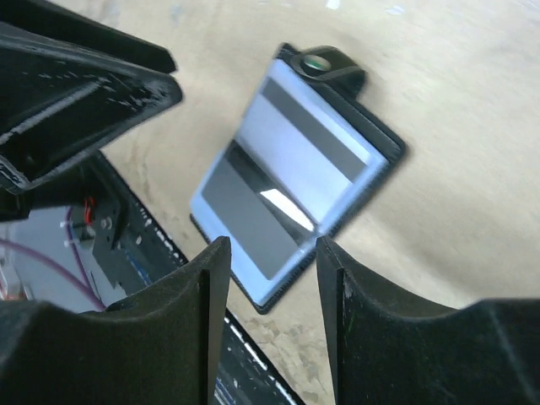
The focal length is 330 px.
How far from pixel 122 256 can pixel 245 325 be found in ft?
0.628

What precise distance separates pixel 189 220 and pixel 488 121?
23.3 centimetres

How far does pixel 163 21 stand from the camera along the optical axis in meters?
0.282

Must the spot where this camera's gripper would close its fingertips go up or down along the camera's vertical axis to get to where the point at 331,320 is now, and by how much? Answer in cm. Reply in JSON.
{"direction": "down", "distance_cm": 2.0}

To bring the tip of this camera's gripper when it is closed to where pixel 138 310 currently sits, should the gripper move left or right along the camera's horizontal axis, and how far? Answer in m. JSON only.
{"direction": "left", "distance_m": 0.027}

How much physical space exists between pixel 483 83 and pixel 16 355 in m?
0.173

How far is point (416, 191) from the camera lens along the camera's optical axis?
0.546ft

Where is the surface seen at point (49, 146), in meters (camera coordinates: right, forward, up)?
(-0.103, 0.150, 0.028)

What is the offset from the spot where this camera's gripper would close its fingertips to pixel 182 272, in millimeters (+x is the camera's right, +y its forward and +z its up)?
(-26, -51, -4)

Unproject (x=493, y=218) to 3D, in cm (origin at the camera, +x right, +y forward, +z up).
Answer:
(9.7, 14.6, -0.5)

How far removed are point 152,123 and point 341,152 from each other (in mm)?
209

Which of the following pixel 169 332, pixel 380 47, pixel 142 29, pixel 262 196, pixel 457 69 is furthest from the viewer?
pixel 142 29

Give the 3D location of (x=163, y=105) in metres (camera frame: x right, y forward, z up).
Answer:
(-0.055, 0.162, 0.050)

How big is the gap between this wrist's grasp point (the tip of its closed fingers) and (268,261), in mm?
76

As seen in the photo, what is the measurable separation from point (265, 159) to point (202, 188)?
0.066 metres

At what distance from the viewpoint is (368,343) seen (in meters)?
0.062

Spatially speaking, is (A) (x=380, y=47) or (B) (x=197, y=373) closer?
(B) (x=197, y=373)

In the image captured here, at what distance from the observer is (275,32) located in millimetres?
208

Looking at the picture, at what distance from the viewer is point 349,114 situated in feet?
0.576

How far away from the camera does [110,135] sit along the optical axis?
0.509 feet

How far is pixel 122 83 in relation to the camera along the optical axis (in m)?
0.148

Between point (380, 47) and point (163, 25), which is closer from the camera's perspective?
point (380, 47)

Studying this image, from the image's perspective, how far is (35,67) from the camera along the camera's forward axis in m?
0.131

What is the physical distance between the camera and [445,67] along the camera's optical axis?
0.494 ft

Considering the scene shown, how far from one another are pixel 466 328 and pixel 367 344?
2.9 cm

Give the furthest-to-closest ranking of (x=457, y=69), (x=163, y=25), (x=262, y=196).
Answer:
1. (x=163, y=25)
2. (x=262, y=196)
3. (x=457, y=69)
